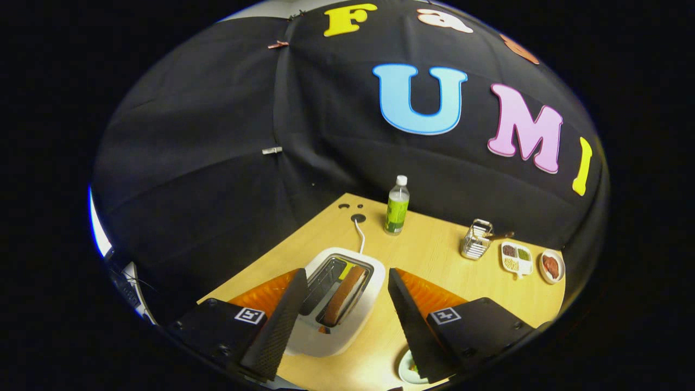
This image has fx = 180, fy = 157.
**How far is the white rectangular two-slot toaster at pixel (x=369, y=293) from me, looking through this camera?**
Roughly 21.5 cm

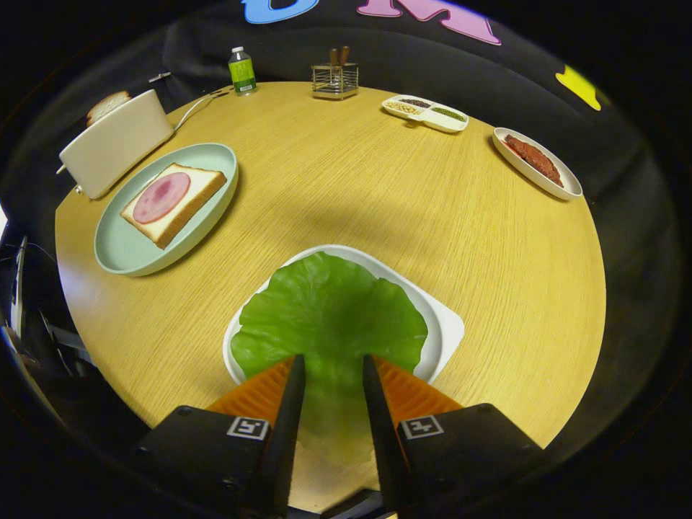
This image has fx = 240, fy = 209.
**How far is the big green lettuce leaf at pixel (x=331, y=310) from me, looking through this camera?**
Roughly 15.8 cm

